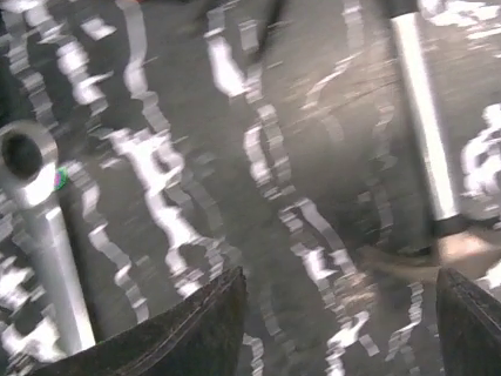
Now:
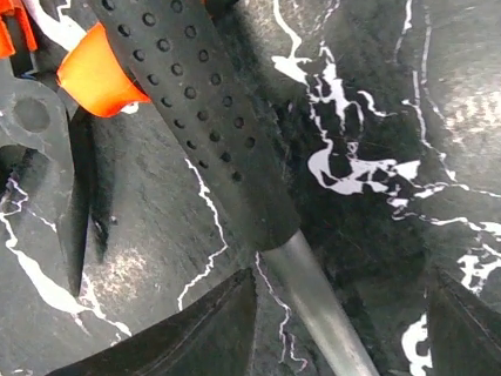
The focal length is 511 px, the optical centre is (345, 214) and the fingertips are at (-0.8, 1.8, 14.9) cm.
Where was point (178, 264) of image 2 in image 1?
[319, 65]
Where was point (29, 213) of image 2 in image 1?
[239, 9]
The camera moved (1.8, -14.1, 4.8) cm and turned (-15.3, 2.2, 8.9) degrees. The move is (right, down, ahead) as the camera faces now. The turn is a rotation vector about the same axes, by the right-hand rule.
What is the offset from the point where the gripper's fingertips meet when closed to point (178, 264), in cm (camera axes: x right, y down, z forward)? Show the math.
Match in image 1: (319, 65)
Lens distortion: small
With the camera's turn undone = (319, 65) rotated by (15.3, -2.2, -8.9) degrees = (257, -92)
Parallax in y = -92 - 264 = -356 px
Pixels from centre = -92 - 214 = -306 px
Depth = (focal length × move down - pixels from centre × move ahead) / parallax = (511 × (-14.1) - (-306) × 4.8) / (-356) = (-7205.1 - (-1468.8)) / (-356) = -5736.3 / (-356) = 16.1 cm
Right of the camera = (x - centre x) × depth / focal length = (178 - 345) × 16.1 / 511 = -5.3 cm
Down from the camera = (y - centre y) × depth / focal length = (264 - 214) × 16.1 / 511 = 1.6 cm
From the fingertips = (right, down, depth) - fingertips = (-5.3, 1.6, 16.1) - (-0.8, 1.8, 14.9) = (-4.5, -0.2, 1.2) cm
If I closed now, would that point be between the fingertips? maybe
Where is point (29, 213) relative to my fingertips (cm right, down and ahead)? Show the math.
Match in image 1: (239, 9)
Lens distortion: small
With the camera's turn undone = (239, 9) rotated by (15.3, -2.2, -8.9) degrees = (152, -151)
Parallax in y = -151 - 213 = -364 px
Pixels from centre = -151 - 214 = -365 px
Depth = (focal length × move down - pixels from centre × move ahead) / parallax = (511 × (-14.1) - (-365) × 4.8) / (-364) = (-7205.1 - (-1752)) / (-364) = -5453.1 / (-364) = 15.0 cm
Right of the camera = (x - centre x) × depth / focal length = (29 - 345) × 15.0 / 511 = -9.3 cm
Down from the camera = (y - centre y) × depth / focal length = (213 - 214) × 15.0 / 511 = 0.0 cm
From the fingertips = (right, down, depth) - fingertips = (-9.3, 0.0, 15.0) - (-0.8, 1.8, 14.9) = (-8.5, -1.8, 0.1) cm
If I closed now, would that point be between the fingertips? no
